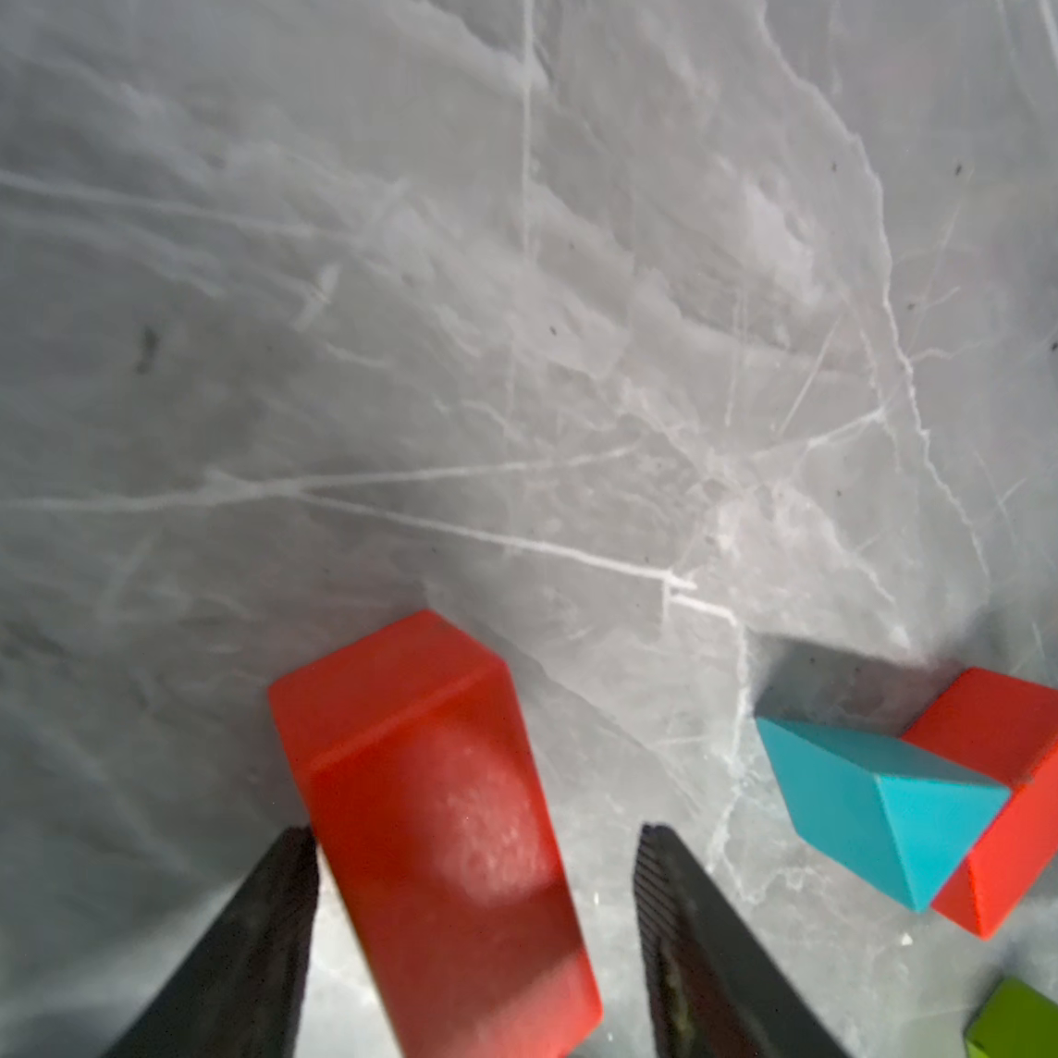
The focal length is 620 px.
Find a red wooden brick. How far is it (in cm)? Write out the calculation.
Position in the image: (397, 717)
Edges: (339, 888), (547, 813)
Span in pixels = sqrt((547 - 339)^2 + (888 - 813)^2) = 221 px
Actual span ≈ 2.8 cm
Distance = focal length * actual span / span in pixels = 620 * 2.8 / 221 = 7.9 cm
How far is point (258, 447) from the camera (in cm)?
9.4
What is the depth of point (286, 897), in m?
0.075
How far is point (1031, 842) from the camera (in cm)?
15.3
